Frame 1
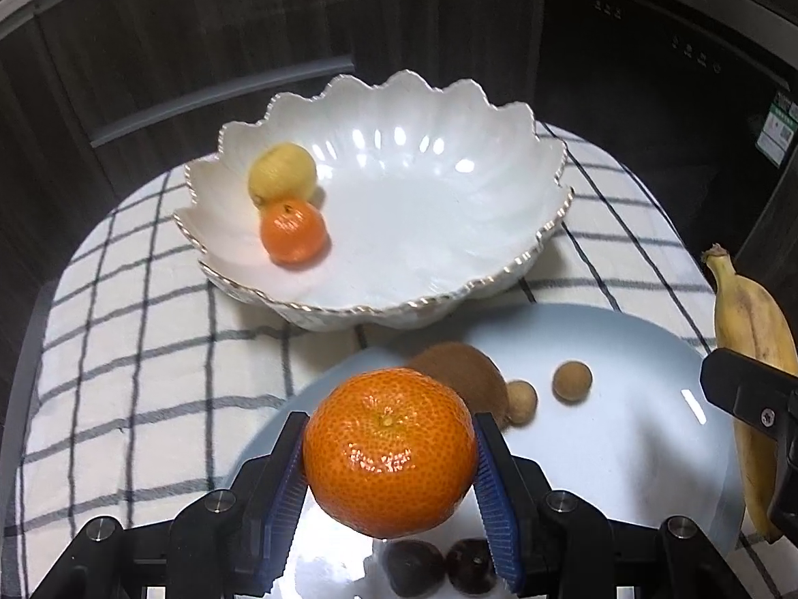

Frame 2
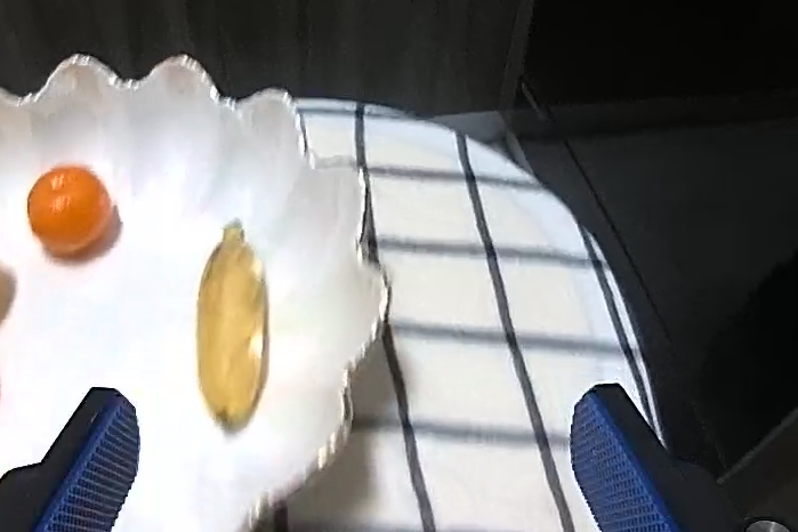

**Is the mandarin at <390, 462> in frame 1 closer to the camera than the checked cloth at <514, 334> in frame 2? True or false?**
true

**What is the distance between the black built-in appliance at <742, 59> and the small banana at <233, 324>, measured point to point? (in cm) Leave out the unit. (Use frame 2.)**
44.3

